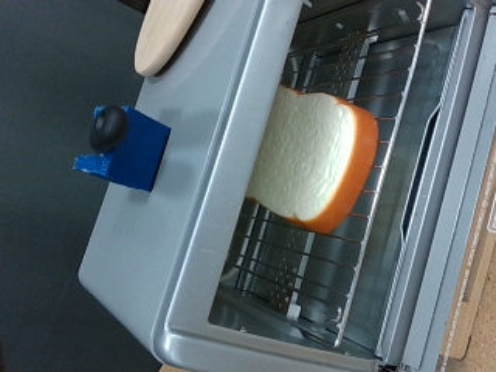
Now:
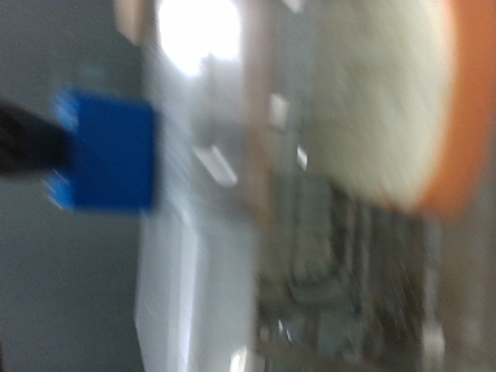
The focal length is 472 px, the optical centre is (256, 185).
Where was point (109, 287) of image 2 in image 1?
[23, 251]
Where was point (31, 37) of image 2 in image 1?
[27, 28]
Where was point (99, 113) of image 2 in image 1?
[138, 126]
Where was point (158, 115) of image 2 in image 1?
[172, 135]
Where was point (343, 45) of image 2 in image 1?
[287, 122]
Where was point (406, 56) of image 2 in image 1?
[325, 144]
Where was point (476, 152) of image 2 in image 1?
[349, 204]
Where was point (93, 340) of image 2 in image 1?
out of view
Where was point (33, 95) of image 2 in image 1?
[12, 73]
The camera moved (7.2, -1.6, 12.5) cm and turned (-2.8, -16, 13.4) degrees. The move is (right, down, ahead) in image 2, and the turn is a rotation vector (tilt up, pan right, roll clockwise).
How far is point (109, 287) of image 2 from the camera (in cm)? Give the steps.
In image 1: (23, 251)
Lens distortion: small
With the camera's turn undone = (23, 251) rotated by (2.8, 16, -13.4) degrees = (187, 256)
Disparity in x = 187 − 109 = 78 px
Pixels from centre = 187 − 256 = -69 px
Depth = (focal length × move right − pixels from centre × move ahead) ÷ disparity = (472 × 7.2 − (-69) × 12.5) ÷ 78 = (3398.4 − (-862.5)) ÷ 78 = 4260.9 ÷ 78 = 54.6 cm
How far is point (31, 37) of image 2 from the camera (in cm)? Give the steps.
In image 1: (27, 28)
Lens distortion: small
With the camera's turn undone = (27, 28) rotated by (2.8, 16, -13.4) degrees = (142, 57)
Disparity in x = 142 − 31 = 111 px
Pixels from centre = 142 − 256 = -114 px
Depth = (focal length × move right − pixels from centre × move ahead) ÷ disparity = (472 × 7.2 − (-114) × 12.5) ÷ 111 = (3398.4 − (-1425)) ÷ 111 = 4823.4 ÷ 111 = 43.5 cm
